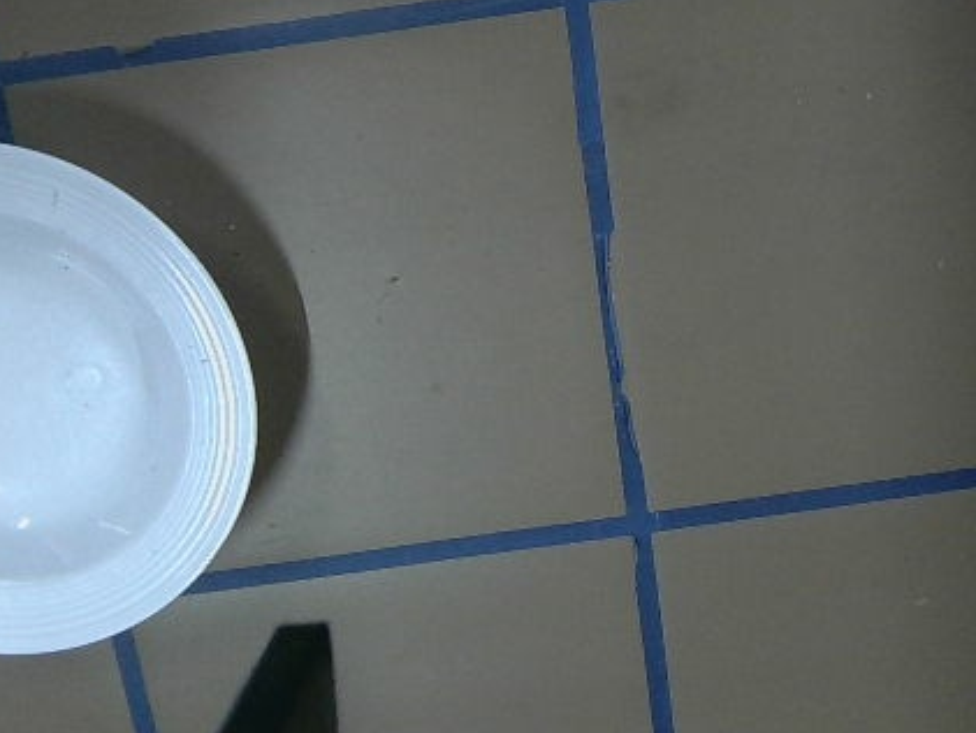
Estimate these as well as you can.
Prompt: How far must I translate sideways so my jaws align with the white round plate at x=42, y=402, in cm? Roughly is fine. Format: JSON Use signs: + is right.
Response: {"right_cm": -24}

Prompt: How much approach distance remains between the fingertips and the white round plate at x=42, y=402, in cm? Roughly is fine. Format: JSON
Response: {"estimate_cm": 31}

